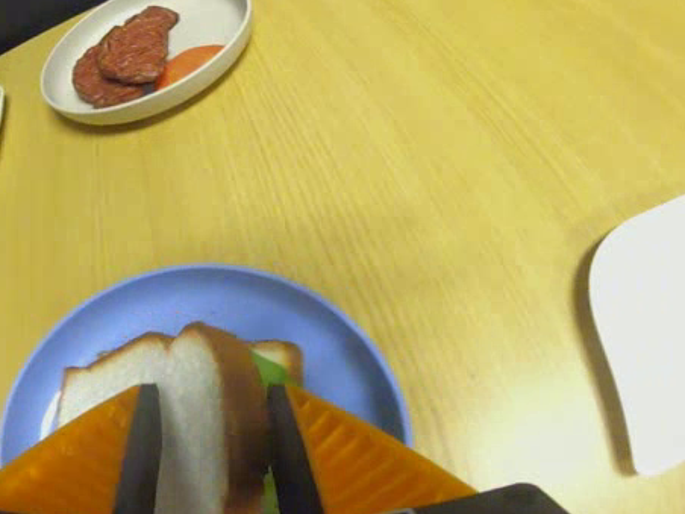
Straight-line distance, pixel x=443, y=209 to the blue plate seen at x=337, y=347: 10.8 cm.
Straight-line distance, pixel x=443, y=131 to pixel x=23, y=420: 30.7 cm.
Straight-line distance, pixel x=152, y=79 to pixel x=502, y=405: 34.6 cm.
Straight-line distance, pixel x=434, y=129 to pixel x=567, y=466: 23.4 cm.
